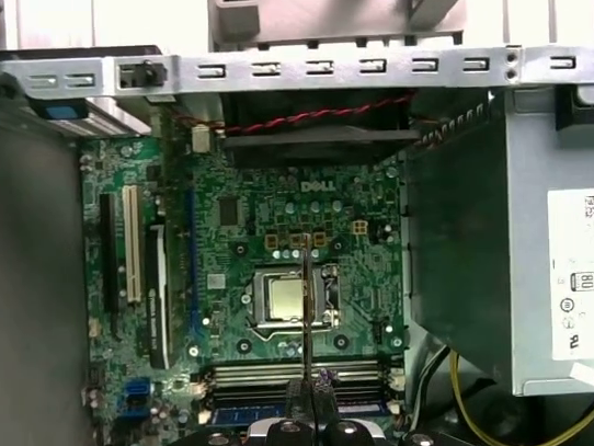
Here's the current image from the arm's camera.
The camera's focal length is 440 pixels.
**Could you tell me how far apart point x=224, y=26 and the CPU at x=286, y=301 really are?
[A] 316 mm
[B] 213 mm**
B

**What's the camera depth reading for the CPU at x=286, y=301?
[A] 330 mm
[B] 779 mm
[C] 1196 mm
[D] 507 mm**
A

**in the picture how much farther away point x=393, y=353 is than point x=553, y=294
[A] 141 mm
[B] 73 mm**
A

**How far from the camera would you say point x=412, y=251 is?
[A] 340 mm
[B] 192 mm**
A

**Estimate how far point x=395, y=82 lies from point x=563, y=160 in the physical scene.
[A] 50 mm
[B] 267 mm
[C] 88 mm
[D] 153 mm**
C

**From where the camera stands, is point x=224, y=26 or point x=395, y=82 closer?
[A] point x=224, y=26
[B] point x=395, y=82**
B

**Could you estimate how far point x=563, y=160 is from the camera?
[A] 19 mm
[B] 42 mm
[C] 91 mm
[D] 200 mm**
D

